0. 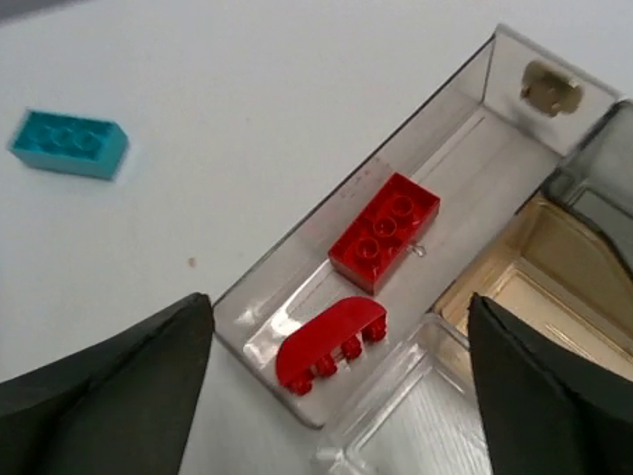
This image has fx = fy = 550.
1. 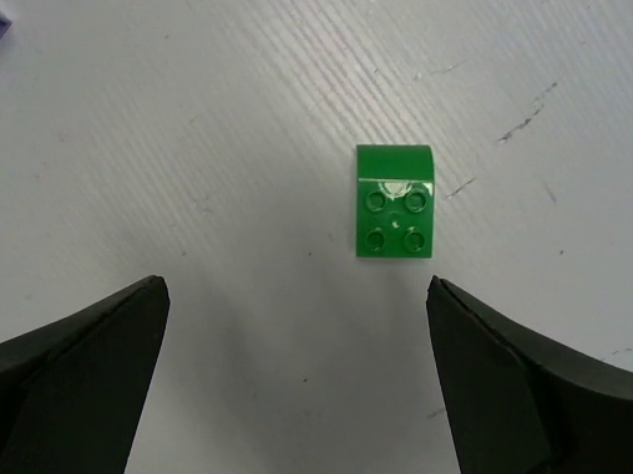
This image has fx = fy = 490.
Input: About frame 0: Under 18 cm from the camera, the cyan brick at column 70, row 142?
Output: no
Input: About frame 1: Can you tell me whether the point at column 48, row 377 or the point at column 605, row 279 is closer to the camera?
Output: It's the point at column 48, row 377.
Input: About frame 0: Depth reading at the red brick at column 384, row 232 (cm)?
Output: I'd say 30.6 cm.
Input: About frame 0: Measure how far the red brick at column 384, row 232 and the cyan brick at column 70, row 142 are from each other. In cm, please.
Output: That's roughly 21.1 cm.
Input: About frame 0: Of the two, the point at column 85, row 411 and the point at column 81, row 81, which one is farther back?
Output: The point at column 81, row 81 is deeper.
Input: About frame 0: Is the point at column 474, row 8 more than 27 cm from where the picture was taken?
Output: yes
